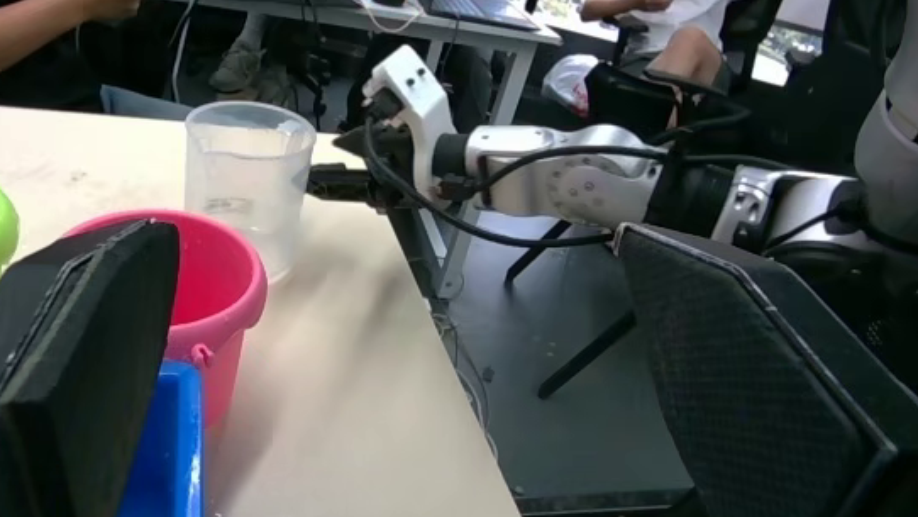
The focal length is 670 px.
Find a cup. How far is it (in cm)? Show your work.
Pixel: (248, 177)
Edge pixels: (186, 179), (302, 199)
Size in pixels = sqrt((302 - 186)**2 + (199 - 179)**2) = 118 px
Actual size ~ 7.8 cm
Depth = focal length * actual size / size in pixels = 670 * 7.8 / 118 = 44.3 cm
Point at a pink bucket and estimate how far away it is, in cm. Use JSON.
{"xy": [205, 341], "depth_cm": 29.1}
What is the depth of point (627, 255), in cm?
10.2
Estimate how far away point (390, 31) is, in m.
1.146
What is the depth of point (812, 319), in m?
0.068
